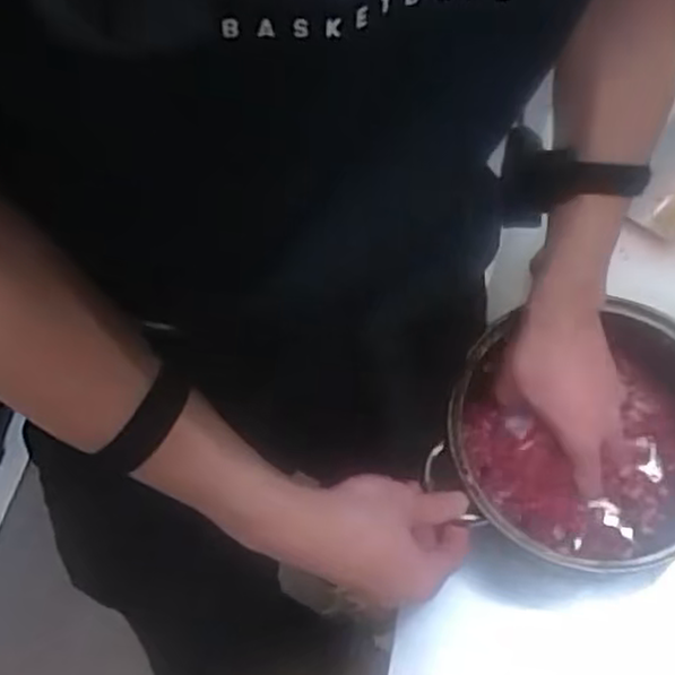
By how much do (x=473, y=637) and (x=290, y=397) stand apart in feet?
1.50

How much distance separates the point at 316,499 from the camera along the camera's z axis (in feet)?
1.60

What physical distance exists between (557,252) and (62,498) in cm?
46.3

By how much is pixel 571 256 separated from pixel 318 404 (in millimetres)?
200

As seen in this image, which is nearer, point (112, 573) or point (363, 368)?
point (363, 368)

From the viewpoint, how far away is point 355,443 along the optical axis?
563 mm

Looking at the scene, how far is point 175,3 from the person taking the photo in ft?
0.94

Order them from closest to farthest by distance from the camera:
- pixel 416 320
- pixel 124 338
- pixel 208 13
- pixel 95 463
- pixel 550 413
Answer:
pixel 208 13
pixel 124 338
pixel 416 320
pixel 550 413
pixel 95 463

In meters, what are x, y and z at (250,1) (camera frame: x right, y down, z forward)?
(-0.031, -0.120, 0.289)

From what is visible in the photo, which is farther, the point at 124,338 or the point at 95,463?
the point at 95,463

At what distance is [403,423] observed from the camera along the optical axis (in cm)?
57.3

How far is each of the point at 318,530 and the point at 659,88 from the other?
1.122 feet

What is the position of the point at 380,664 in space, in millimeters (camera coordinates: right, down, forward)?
(69, 509, 1267)

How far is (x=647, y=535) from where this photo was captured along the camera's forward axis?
0.62m

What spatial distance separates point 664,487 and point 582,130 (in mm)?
306

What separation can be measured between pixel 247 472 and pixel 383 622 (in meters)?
0.92

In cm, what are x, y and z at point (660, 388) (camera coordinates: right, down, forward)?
(26.2, 4.2, 63.4)

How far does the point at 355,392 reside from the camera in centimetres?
52.3

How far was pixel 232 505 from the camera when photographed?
18.27 inches

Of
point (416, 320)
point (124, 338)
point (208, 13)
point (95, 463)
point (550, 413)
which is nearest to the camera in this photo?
point (208, 13)

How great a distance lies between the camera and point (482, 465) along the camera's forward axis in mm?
611

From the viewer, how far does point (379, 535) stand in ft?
1.67

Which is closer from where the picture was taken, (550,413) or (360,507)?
(360,507)
